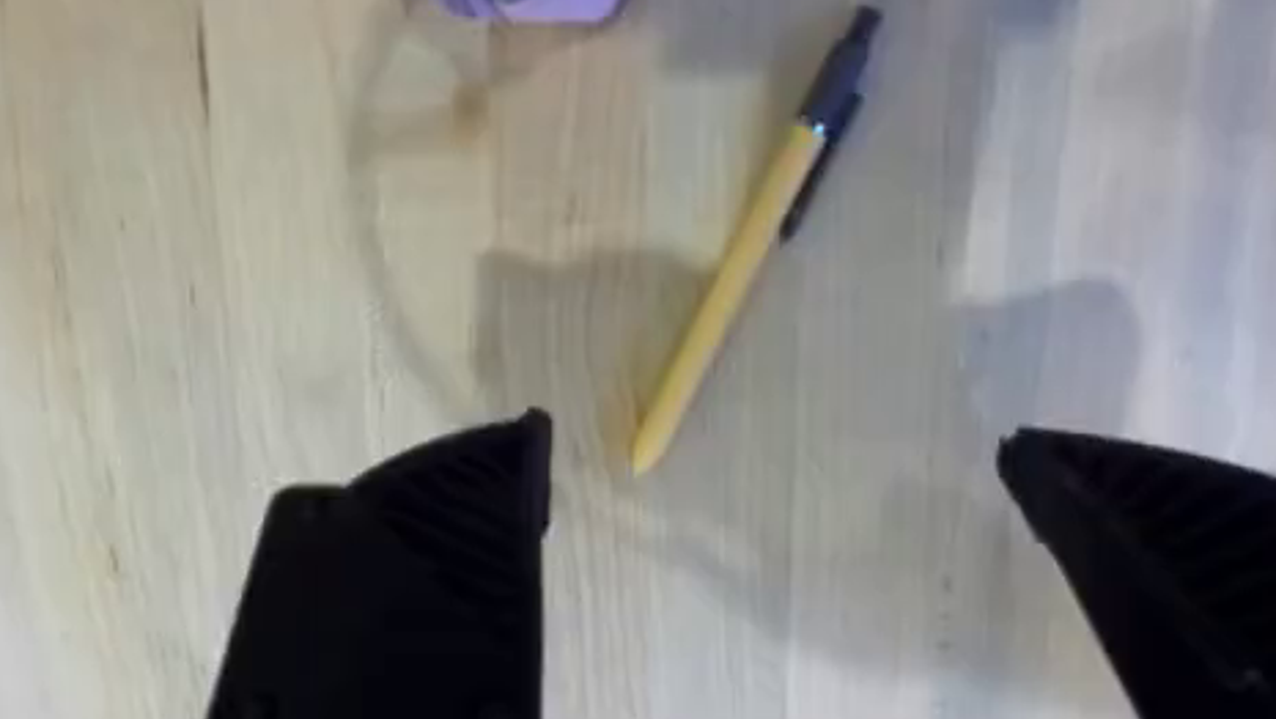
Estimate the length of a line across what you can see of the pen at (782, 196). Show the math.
True span ≈ 14.7 cm
Edges: (641, 473), (877, 14)
Span in the image = sqrt((877 - 641)^2 + (473 - 14)^2) = 516 px
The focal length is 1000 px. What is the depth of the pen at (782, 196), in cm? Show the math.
Distance from the camera = focal length * true span / span in the image = 1000 * 14.7 / 516 = 28.5 cm
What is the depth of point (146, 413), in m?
0.342
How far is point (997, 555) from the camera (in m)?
0.303
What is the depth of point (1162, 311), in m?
0.278
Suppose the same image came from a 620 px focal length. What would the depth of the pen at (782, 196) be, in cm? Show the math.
Distance from the camera = focal length * true span / span in the image = 620 * 14.7 / 516 = 17.7 cm
